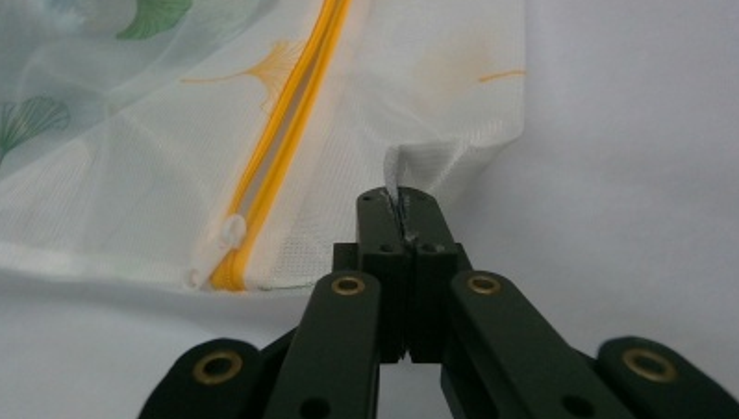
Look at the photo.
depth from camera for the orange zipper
Approximately 175 mm.
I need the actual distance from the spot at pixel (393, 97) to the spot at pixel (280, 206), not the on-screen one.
Somewhere around 67 mm.
